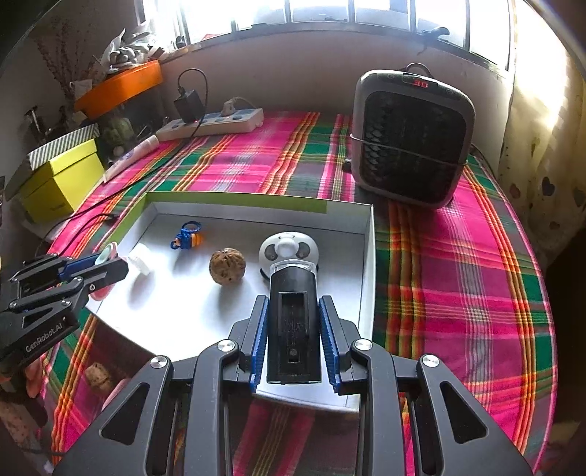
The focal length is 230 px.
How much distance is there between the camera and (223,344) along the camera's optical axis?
0.08m

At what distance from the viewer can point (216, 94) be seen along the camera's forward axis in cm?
46.4

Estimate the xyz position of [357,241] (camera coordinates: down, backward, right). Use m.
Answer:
(-0.004, -0.189, 0.057)

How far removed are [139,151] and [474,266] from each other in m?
0.57

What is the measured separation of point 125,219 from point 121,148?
429mm

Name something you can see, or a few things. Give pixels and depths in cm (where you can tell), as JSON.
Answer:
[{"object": "yellow box", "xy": [62, 179]}, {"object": "black torch", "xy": [293, 319], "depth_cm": 10.3}, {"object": "grey heater", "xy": [412, 139], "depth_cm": 16.1}, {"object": "white cap", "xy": [141, 259], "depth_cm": 16.8}]

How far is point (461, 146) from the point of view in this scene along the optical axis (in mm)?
140

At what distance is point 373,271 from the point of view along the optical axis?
13.2 centimetres

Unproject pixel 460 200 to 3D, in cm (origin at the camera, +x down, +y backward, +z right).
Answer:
(-5.7, -22.3, 21.5)

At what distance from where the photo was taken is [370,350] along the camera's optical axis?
7.4 cm

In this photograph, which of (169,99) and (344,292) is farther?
(169,99)

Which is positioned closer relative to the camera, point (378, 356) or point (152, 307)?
point (378, 356)

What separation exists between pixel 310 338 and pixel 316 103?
0.51 meters

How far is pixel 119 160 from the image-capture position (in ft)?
1.15

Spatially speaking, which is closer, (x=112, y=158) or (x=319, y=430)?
(x=319, y=430)

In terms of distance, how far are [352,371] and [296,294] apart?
0.161 feet

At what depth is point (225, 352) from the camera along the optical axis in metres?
0.07

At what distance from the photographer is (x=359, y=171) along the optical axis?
0.21 meters
